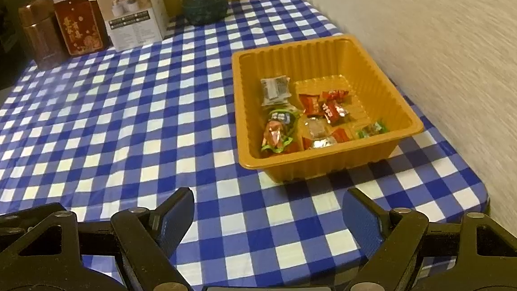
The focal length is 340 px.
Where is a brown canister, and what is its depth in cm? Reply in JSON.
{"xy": [38, 20], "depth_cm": 71.4}
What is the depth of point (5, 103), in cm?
66.8
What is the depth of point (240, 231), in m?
0.362
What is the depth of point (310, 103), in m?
0.501
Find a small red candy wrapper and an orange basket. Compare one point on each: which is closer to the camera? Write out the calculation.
Small red candy wrapper: pixel (310, 101), depth ≈ 50.2 cm
Orange basket: pixel (317, 65), depth ≈ 57.5 cm
Comparison: 50.2 < 57.5
Closer: small red candy wrapper
